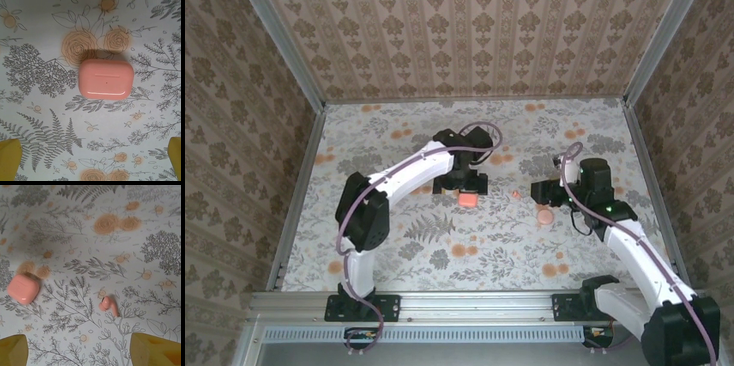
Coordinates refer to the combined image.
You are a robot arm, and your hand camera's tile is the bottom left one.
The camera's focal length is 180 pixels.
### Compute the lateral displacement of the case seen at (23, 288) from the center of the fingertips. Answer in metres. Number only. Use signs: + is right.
-0.090

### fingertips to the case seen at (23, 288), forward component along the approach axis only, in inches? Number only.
7.7

